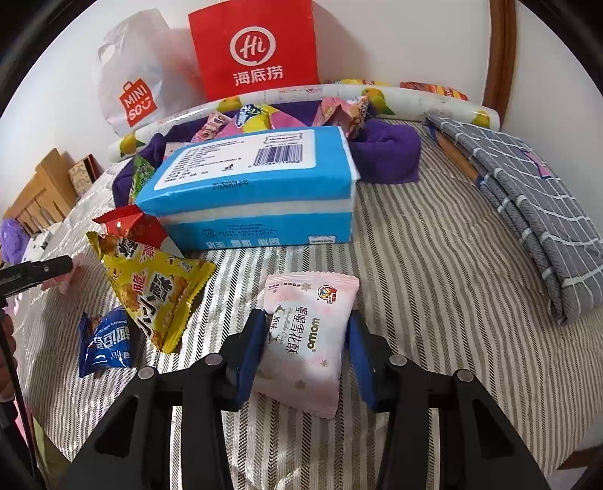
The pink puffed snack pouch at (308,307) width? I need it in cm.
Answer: 3.8
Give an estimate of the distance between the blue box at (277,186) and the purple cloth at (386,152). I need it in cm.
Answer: 12.3
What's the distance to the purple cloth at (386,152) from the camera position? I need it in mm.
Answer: 189
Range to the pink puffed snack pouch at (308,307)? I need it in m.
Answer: 0.117
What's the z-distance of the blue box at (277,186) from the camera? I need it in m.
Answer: 0.126
